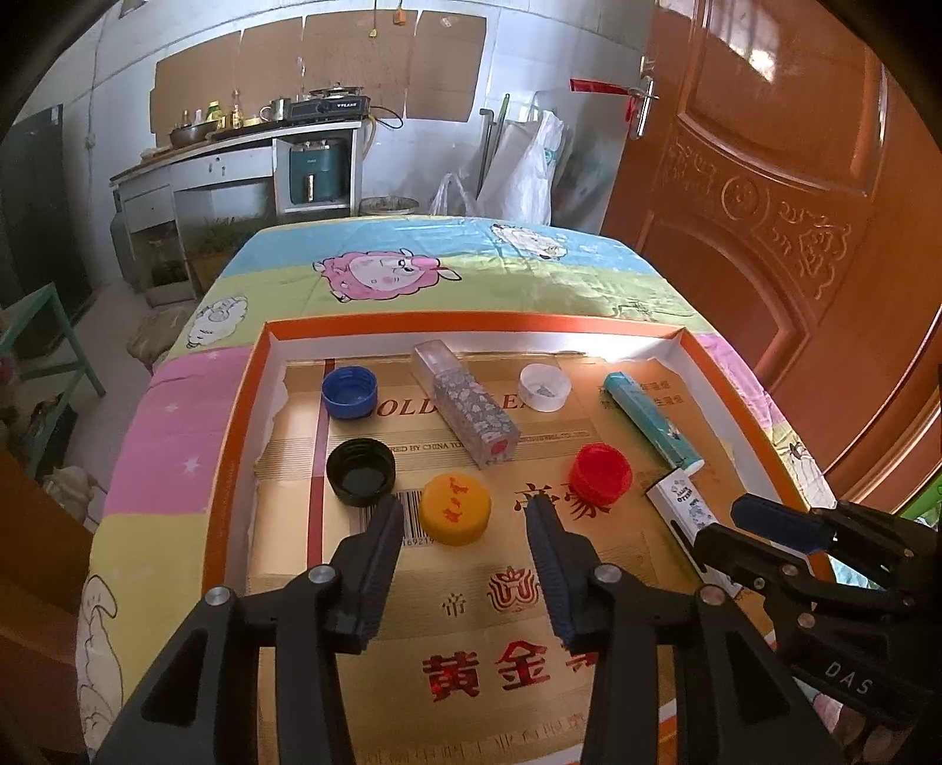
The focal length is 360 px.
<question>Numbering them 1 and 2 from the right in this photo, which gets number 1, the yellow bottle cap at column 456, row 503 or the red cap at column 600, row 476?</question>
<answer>the red cap</answer>
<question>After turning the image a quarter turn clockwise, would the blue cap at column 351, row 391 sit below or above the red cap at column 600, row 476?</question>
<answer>above</answer>
